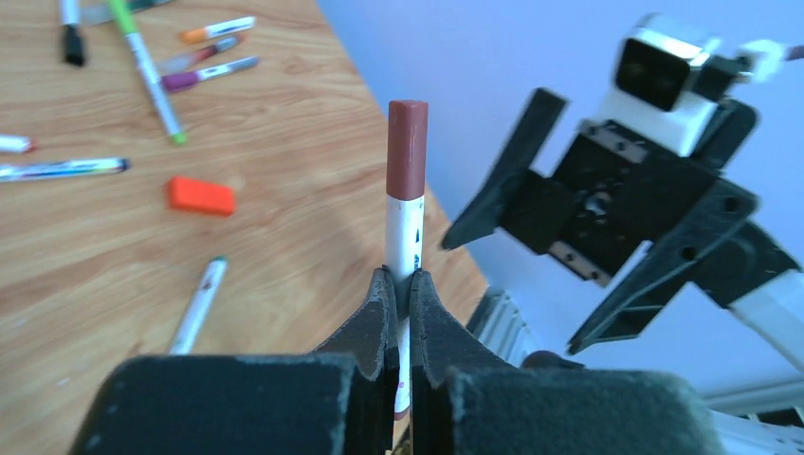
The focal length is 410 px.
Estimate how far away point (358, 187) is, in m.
0.54
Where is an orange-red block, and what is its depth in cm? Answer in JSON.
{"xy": [199, 196], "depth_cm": 33.4}
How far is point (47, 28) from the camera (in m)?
0.31
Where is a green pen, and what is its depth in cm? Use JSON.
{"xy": [126, 26], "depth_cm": 34.5}
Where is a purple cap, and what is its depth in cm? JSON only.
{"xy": [176, 82], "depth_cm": 37.2}
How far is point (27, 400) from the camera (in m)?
0.22
